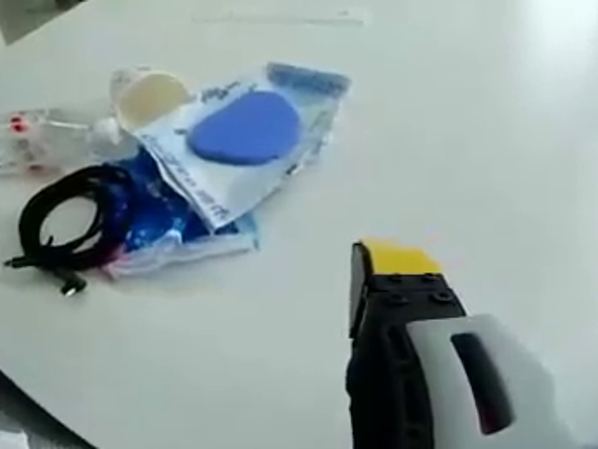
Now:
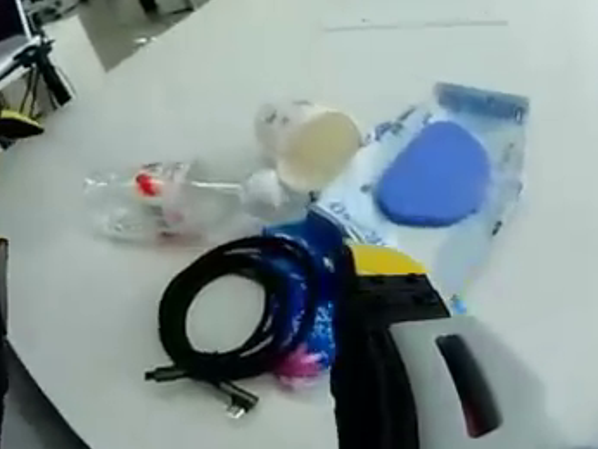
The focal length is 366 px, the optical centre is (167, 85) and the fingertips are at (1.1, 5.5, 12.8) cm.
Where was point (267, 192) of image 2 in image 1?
[108, 133]
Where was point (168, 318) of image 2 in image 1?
[26, 224]
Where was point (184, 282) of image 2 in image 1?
[41, 199]
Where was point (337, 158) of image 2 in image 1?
[161, 108]
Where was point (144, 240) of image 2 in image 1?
[17, 173]
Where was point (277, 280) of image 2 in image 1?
[108, 199]
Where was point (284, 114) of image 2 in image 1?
[127, 77]
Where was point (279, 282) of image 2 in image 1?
[108, 200]
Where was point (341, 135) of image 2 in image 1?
[167, 93]
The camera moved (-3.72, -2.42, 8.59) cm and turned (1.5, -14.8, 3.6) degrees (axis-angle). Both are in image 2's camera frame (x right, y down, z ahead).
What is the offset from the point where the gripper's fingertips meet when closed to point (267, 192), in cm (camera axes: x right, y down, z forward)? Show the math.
In image 1: (108, 133)
Lens distortion: too large to triangulate
Depth by eye ~ 24.8 cm
Right of the camera ~ 7.2 cm
Down from the camera ~ 7.7 cm
From the fingertips = (right, down, depth) - fingertips = (7.2, 7.7, 24.8) - (1.1, 5.5, 12.8) = (6.1, 2.2, 12.0) cm
Between the fingers? no
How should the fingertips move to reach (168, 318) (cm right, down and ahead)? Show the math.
In image 1: (26, 224)
Lens distortion: too large to triangulate
Depth by eye ~ 20.9 cm
Right of the camera ~ 0.1 cm
Down from the camera ~ 15.6 cm
From the fingertips = (right, down, depth) - fingertips = (0.1, 15.6, 20.9) - (1.1, 5.5, 12.8) = (-1.0, 10.1, 8.1) cm
Between the fingers? no
